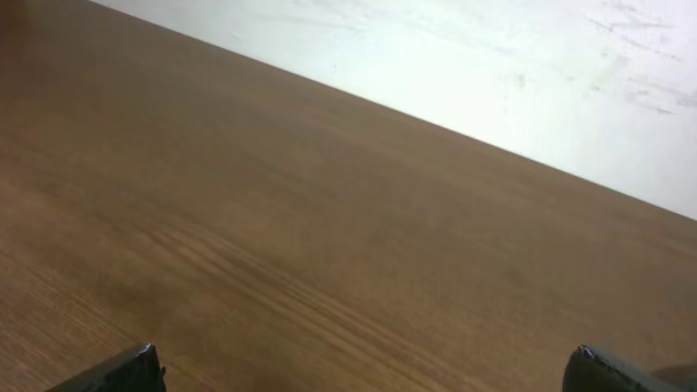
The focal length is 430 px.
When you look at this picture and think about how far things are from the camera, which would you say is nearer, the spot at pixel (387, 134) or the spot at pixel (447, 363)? The spot at pixel (447, 363) sits closer.
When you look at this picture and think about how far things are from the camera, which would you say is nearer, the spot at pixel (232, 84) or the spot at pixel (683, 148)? The spot at pixel (683, 148) sits closer.
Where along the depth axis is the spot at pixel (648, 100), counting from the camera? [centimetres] Around 50.5 cm.
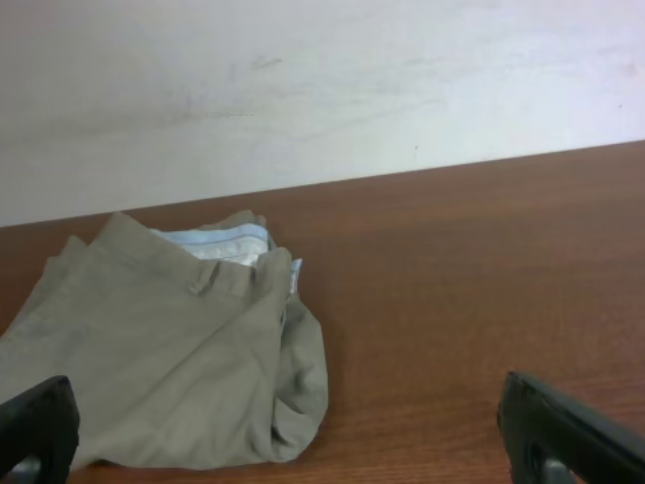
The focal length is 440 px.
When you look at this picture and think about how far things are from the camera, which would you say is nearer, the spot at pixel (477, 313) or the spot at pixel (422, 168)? The spot at pixel (477, 313) sits closer.
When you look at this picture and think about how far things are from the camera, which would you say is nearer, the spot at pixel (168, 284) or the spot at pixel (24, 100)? The spot at pixel (168, 284) sits closer.
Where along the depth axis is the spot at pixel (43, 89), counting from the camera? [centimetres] Around 54.8 cm.
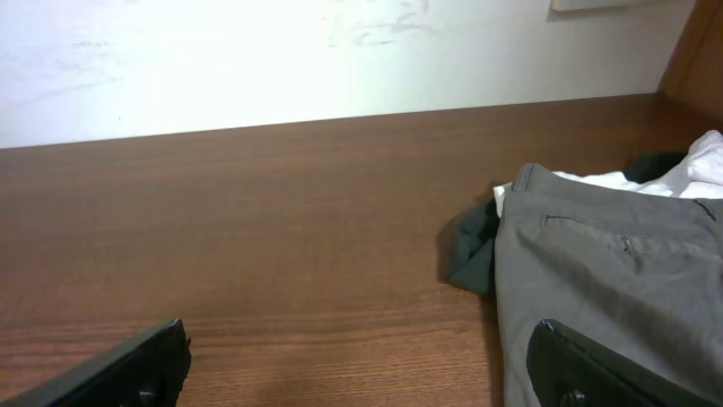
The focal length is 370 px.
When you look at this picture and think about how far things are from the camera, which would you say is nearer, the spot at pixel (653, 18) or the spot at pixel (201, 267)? The spot at pixel (201, 267) sits closer.
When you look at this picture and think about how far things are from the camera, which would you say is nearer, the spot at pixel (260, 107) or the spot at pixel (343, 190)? The spot at pixel (343, 190) sits closer.
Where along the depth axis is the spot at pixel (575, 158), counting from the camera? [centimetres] Around 47.2 cm.
